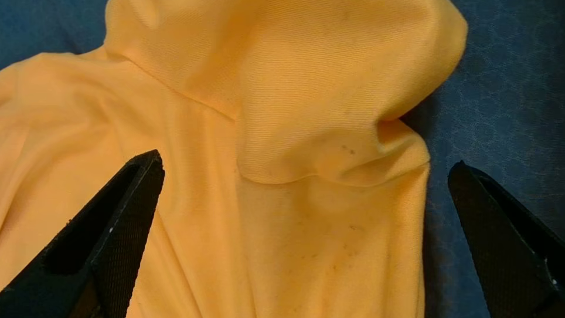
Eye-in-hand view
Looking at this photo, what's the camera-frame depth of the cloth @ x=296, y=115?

That's 12.3 centimetres.

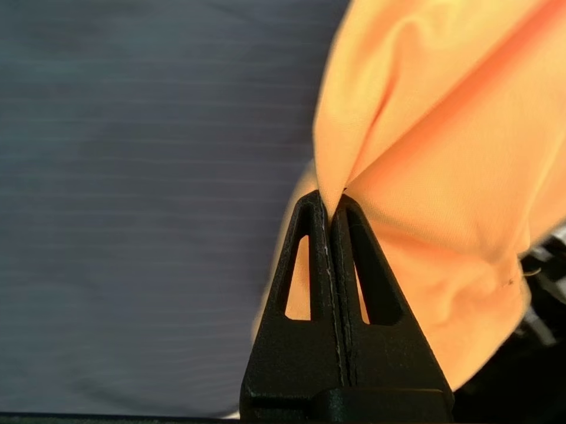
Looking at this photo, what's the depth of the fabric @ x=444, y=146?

That's 13.9 centimetres.

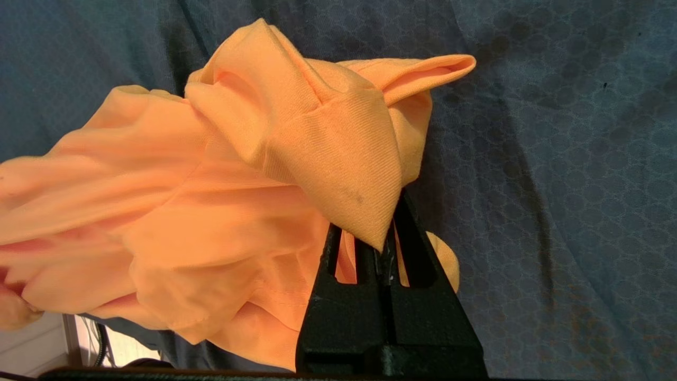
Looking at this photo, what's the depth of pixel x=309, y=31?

That's 20.2 centimetres.

